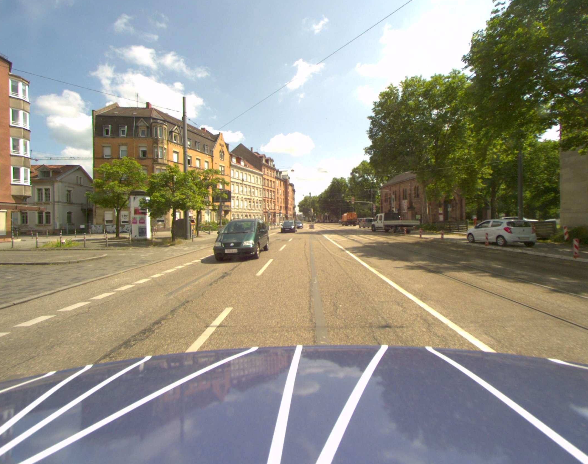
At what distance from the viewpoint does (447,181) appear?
27343mm

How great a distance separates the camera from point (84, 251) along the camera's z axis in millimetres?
16031

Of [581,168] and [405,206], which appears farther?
[405,206]

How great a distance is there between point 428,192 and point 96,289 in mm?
41894

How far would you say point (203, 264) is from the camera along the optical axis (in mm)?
10600

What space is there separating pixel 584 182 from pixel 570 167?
78.9 inches

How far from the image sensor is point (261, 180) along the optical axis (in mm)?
70508

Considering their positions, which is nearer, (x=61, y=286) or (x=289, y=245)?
(x=61, y=286)

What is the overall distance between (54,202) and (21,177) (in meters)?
15.9

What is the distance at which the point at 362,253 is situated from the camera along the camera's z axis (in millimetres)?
12425

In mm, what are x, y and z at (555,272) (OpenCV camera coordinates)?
(7666, 1174, 7238)

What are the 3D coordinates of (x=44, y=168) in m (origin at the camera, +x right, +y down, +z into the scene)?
(-37.99, -9.84, 39.04)

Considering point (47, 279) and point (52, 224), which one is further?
point (52, 224)

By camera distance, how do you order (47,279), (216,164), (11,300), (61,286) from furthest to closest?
(216,164) → (47,279) → (61,286) → (11,300)

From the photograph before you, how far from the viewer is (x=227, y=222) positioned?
141 ft

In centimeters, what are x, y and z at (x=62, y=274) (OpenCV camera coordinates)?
(-836, 150, 941)

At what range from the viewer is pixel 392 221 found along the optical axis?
28006 millimetres

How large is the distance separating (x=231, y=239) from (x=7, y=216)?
88.4 ft

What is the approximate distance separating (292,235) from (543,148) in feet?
159

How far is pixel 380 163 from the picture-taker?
103 feet

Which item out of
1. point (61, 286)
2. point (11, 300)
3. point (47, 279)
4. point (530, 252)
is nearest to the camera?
point (11, 300)

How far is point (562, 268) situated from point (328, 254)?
8110 millimetres

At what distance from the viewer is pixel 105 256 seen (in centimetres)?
1404
